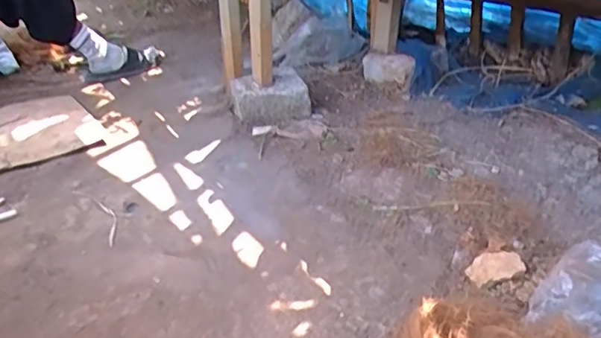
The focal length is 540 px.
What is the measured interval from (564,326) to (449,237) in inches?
12.27

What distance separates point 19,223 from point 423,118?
98.6 centimetres

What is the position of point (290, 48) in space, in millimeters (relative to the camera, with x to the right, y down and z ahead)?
(-35, -418, 1889)

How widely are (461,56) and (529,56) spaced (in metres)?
0.258

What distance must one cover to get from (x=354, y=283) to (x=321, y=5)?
1.617m

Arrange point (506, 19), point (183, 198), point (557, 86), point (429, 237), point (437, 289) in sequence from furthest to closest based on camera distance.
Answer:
1. point (506, 19)
2. point (557, 86)
3. point (183, 198)
4. point (429, 237)
5. point (437, 289)

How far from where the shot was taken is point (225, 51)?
5.067 ft

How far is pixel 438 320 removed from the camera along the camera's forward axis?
2.405ft

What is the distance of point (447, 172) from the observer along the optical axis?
1.211m

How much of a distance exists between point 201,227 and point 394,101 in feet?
2.398

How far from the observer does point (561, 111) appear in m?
1.396

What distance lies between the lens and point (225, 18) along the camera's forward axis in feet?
4.970

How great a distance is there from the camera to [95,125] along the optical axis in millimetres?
1516

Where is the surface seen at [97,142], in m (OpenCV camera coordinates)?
(-0.539, -0.070, 1.444)

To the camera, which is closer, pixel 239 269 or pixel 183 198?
pixel 239 269

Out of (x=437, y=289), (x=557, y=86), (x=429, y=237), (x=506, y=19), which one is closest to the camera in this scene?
(x=437, y=289)

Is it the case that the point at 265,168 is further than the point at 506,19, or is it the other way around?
the point at 506,19

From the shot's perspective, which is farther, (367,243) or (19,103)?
(19,103)

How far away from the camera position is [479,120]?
4.659 feet

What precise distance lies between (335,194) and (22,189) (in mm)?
727

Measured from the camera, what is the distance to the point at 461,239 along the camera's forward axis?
1021mm

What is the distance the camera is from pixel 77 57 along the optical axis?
1.934m

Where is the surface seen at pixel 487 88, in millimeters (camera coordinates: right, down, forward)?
(521, -226, 1519)
